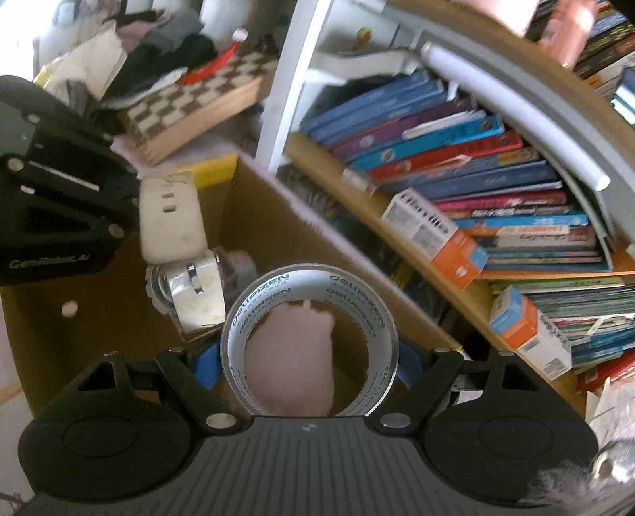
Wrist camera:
**Which lies at the greater depth: point (174,146) or point (481,323)?**
Point (174,146).

**Tell me the distance from the viewpoint to point (242,135). Measure in metres.**
0.519 m.

**Judging from the image, how far is point (107,322) from point (140,138) (metres)?**
0.275 m.

**Would point (359,345) be more than 0.11 m from the camera in this shot? Return a boolean.**
True

**Distance of point (140,138) from the lens (metres)?**
0.348 m.

